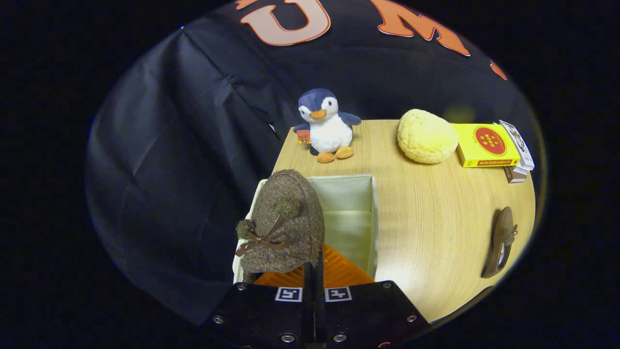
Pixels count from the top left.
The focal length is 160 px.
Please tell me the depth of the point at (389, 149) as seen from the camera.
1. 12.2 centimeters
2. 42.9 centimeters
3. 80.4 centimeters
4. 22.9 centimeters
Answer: 2.
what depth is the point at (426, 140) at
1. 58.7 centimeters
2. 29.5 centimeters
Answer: 2.
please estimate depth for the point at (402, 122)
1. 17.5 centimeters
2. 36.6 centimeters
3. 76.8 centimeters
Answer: 2.
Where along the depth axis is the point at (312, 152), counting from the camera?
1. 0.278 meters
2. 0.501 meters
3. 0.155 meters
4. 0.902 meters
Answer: 2.
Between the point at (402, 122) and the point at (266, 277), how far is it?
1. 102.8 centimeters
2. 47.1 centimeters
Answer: 2.
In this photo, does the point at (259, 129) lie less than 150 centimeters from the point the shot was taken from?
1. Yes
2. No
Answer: 1.
